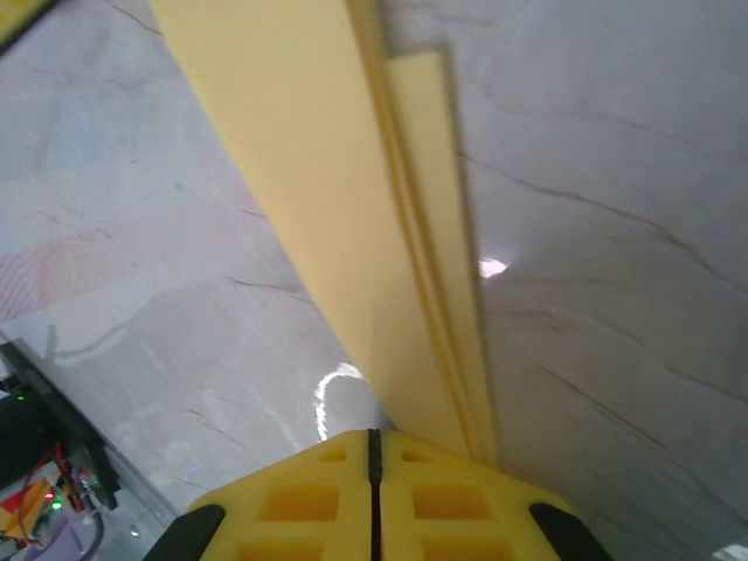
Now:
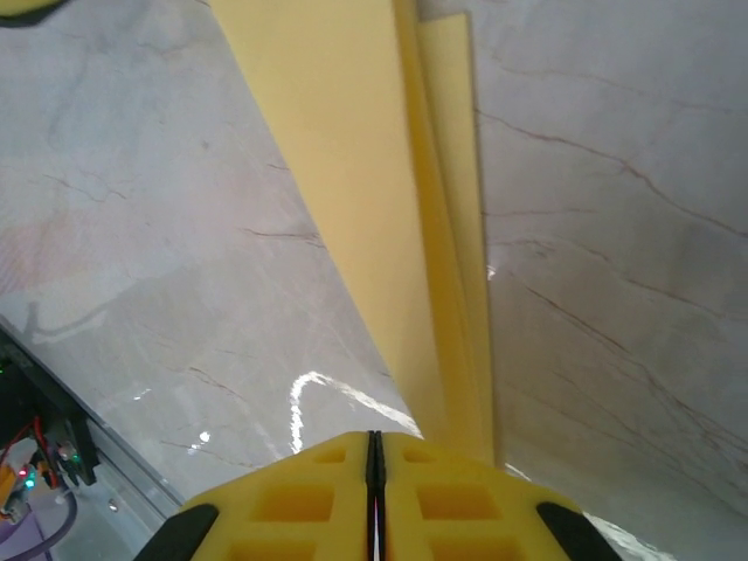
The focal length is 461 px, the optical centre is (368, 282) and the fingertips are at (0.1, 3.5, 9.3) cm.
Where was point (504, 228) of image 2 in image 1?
[507, 296]
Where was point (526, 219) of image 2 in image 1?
[535, 288]
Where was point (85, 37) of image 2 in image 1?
[52, 72]
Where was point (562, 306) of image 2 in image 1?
[587, 392]
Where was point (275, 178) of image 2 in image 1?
[251, 225]
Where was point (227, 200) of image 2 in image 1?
[206, 246]
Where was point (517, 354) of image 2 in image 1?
[532, 439]
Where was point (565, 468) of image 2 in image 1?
out of view
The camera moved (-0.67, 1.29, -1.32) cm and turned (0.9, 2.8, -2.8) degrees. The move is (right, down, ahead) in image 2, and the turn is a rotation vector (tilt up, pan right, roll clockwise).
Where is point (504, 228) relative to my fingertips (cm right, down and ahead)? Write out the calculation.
In image 1: (507, 296)
Lens distortion: small
With the camera's turn undone = (507, 296) rotated by (-0.9, -2.8, 2.8) degrees = (482, 309)
Shift in y = 309 - 228 = 81 px
Pixels from centre = 309 - 282 = 27 px
Depth = (focal length * move down - pixels from centre * move ahead) / shift = (461 * 1.29 - 27 * (-1.32)) / 81 = (594.69 - (-35.64)) / 81 = 630.33 / 81 = 7.8 cm
Right of the camera = (x - centre x) * depth / focal length = (504 - 368) * 7.8 / 461 = 2.3 cm
Down from the camera = (y - centre y) * depth / focal length = (228 - 282) * 7.8 / 461 = -0.9 cm
From the fingertips = (right, down, depth) - fingertips = (2.3, -0.9, 7.8) - (0.1, 3.5, 9.3) = (2.2, -4.4, -1.5) cm
Between the fingers? no
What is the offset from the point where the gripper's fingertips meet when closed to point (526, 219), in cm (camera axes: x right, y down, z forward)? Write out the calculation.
In image 1: (535, 288)
Lens distortion: small
With the camera's turn undone = (535, 288) rotated by (-0.9, -2.8, 2.8) degrees = (509, 303)
Shift in y = 303 - 219 = 84 px
Pixels from centre = 303 - 282 = 21 px
Depth = (focal length * move down - pixels from centre * move ahead) / shift = (461 * 1.29 - 21 * (-1.32)) / 84 = (594.69 - (-27.72)) / 84 = 622.41 / 84 = 7.4 cm
Right of the camera = (x - centre x) * depth / focal length = (526 - 368) * 7.4 / 461 = 2.5 cm
Down from the camera = (y - centre y) * depth / focal length = (219 - 282) * 7.4 / 461 = -1.0 cm
From the fingertips = (right, down, depth) - fingertips = (2.5, -1.0, 7.4) - (0.1, 3.5, 9.3) = (2.4, -4.5, -1.9) cm
Between the fingers? no
